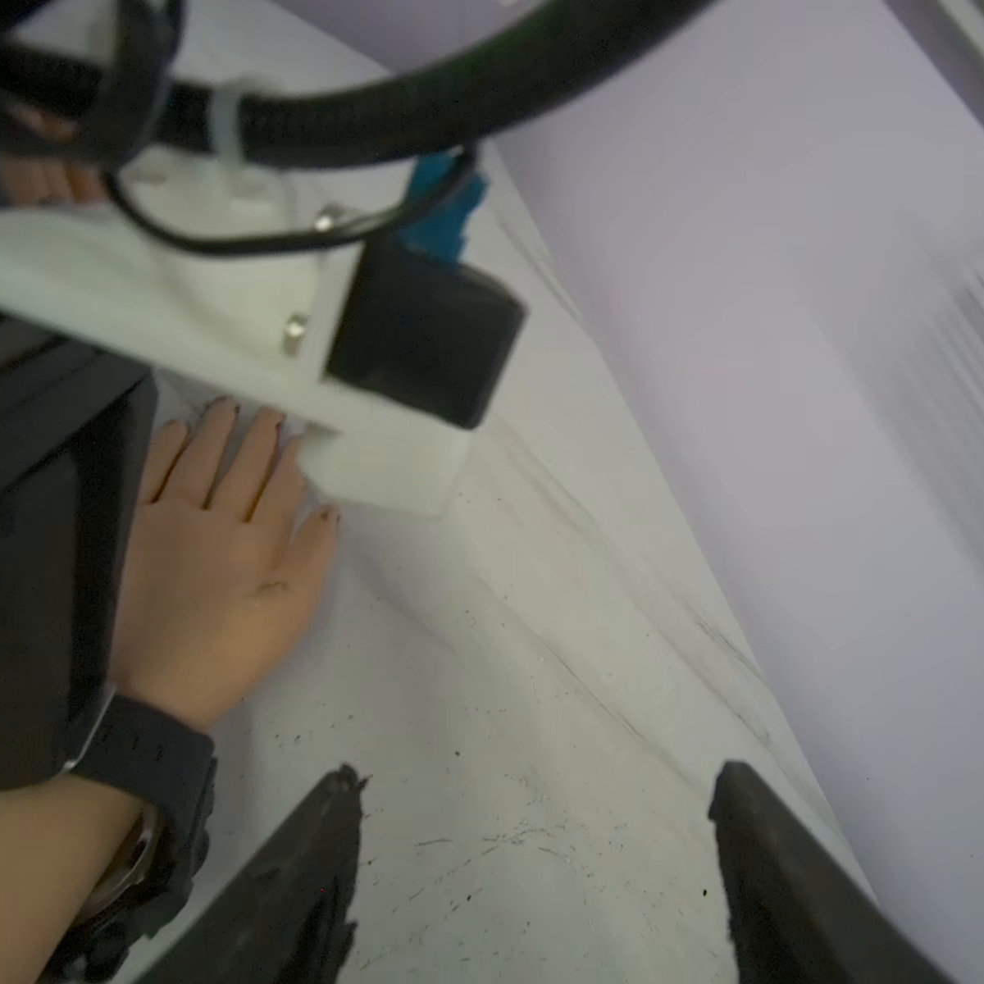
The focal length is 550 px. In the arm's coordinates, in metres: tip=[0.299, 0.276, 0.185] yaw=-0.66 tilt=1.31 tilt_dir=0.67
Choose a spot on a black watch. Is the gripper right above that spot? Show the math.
Black watch: at (147, 756)
Spot straight below the gripper: (203, 910)
Error right in the image: about -0.046 m
Error up in the image: about 0.018 m
Image right, in the arm's axes = (cos(yaw), sin(yaw)) = (cos(-0.66), sin(-0.66)) = (0.790, -0.613)
Image up, in the arm's axes = (-sin(yaw), cos(yaw)) = (0.613, 0.790)
Move = error right * image right + error up * image up = -0.046 * (0.790, -0.613) + 0.018 * (0.613, 0.790) = (-0.025, 0.042) m
New position = tip + move = (0.299, 0.276) + (-0.025, 0.042) = (0.274, 0.318) m
Distance to move = sqrt((-0.025)^2 + 0.042^2) = 0.049 m
Lined up (within 0.02 m)? 0.049 >= 0.02, so no
